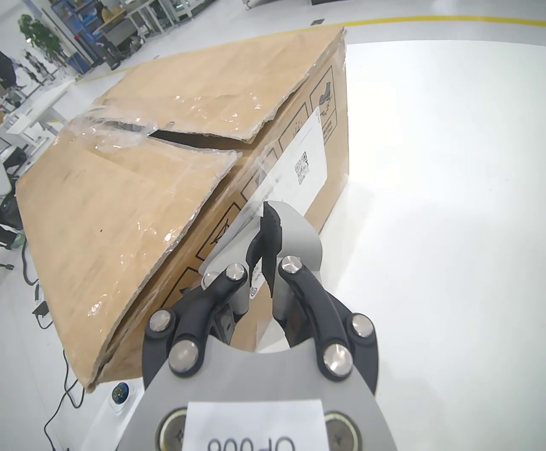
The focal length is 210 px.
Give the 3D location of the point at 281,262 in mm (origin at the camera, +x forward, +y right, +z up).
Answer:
(87, 8, -17)

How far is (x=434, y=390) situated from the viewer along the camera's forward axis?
143 mm

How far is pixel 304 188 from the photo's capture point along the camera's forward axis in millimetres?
168

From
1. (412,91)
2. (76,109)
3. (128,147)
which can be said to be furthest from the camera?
(76,109)

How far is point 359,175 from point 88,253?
0.268 metres

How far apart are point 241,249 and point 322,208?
136 mm

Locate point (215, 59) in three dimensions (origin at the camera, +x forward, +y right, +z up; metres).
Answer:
(0.171, -0.041, 0.142)

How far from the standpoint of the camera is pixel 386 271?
194 millimetres

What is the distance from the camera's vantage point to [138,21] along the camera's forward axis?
3603 mm

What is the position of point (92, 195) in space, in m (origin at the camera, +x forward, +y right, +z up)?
(0.130, -0.111, 0.018)

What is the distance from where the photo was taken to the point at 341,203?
24.3 cm

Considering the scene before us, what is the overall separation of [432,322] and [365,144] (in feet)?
0.710

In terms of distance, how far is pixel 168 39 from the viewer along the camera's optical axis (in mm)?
3271

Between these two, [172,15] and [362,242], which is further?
[172,15]

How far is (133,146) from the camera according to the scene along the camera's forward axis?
14.1cm

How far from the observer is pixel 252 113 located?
0.112 metres

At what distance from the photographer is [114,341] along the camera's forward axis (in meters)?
0.084

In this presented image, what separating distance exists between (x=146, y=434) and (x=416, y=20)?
2348 mm

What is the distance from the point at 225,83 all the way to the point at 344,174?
6.19 inches

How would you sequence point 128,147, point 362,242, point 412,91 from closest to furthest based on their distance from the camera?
1. point 128,147
2. point 362,242
3. point 412,91

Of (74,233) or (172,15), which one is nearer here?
(74,233)

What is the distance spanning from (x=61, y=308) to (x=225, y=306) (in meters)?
0.088

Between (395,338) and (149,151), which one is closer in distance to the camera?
(149,151)
